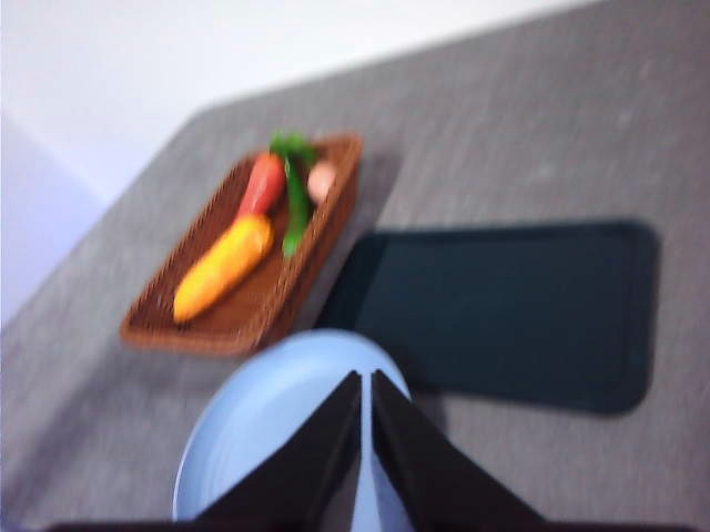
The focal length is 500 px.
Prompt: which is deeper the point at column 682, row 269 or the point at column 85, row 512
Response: the point at column 85, row 512

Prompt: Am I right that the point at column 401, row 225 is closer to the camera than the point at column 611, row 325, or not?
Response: no

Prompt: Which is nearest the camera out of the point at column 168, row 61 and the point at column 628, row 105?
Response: the point at column 628, row 105

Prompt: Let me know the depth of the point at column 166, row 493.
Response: around 42cm

